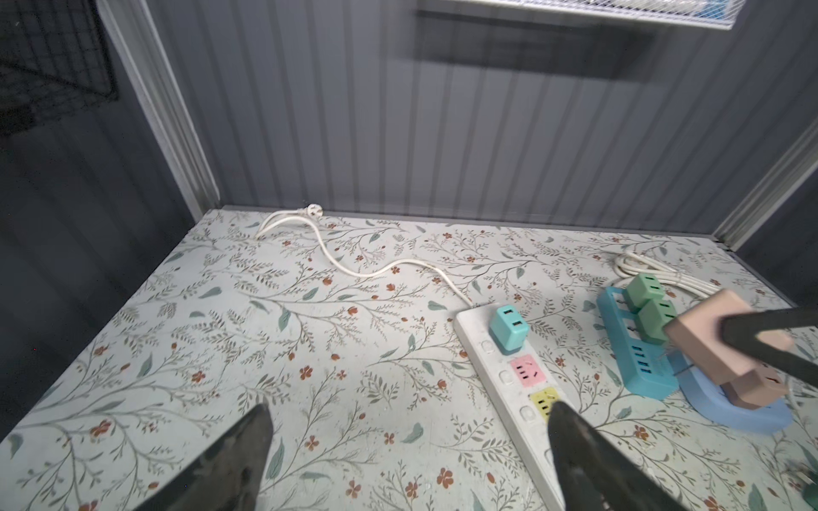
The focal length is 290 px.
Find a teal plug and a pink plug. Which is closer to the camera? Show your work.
Teal plug: pixel (510, 328), depth ≈ 34.3 cm
Pink plug: pixel (708, 341), depth ≈ 18.3 cm
Compare the depths: 18.3 < 34.3
Closer to the camera: pink plug
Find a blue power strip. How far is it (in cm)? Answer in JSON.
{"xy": [629, 350], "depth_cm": 38.9}
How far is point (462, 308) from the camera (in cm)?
46.0
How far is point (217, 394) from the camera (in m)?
0.34
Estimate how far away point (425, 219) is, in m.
0.66
